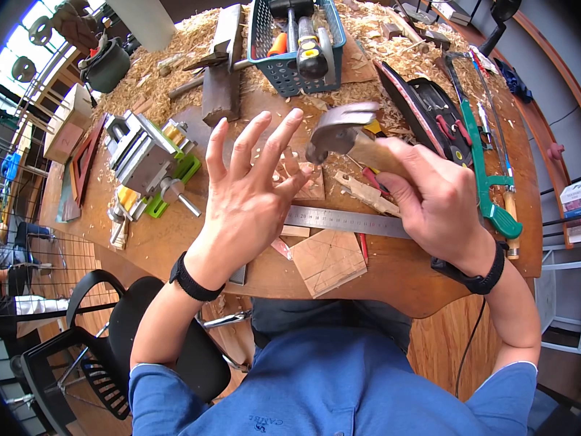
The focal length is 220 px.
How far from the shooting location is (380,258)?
31.2 cm

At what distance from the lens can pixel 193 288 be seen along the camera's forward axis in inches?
8.63

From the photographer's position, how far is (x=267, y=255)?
32.4cm

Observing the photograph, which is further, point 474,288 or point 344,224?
point 344,224

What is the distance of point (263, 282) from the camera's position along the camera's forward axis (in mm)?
322

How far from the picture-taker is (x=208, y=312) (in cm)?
104.0

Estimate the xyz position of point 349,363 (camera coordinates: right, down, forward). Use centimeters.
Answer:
(8.6, 21.5, 27.1)

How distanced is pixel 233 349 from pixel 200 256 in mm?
1034

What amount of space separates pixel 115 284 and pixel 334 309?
73.0 cm

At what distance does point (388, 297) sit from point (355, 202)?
0.154 m

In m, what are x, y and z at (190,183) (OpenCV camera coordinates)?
(-0.176, -0.060, 0.360)

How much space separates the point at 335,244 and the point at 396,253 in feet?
0.327

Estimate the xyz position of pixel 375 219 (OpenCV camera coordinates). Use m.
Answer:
(0.121, 0.002, 0.303)

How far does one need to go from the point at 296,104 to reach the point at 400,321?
0.509 metres

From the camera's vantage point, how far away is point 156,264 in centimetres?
34.2

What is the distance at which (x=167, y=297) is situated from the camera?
0.228 meters

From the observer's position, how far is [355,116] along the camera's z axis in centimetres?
15.0

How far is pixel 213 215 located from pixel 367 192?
0.214 metres

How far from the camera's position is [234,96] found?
342 mm
